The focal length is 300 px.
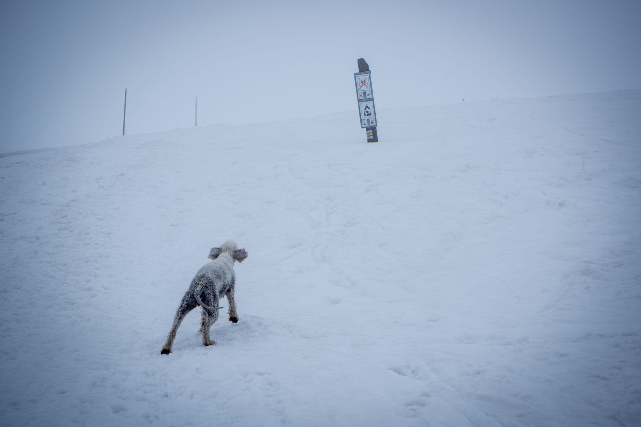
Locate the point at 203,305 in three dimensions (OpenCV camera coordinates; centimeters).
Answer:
(-194, 153, 504)

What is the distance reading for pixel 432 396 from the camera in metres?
3.74

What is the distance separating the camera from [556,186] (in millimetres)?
9383

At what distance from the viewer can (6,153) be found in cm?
2464

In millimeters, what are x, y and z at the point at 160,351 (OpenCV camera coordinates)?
(-2606, 2253, 4941)

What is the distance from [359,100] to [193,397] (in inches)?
569

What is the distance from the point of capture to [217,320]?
6.22 meters

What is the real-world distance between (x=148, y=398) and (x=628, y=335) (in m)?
6.50

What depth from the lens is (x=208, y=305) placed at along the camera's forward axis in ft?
16.7

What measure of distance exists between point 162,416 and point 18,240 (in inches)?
372

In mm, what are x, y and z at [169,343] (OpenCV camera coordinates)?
(-2463, 2121, 4938)

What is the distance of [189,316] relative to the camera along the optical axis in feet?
21.9

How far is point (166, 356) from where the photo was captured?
4.84 metres

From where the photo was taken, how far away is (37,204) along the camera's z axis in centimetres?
1134

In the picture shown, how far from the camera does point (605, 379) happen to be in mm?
3543
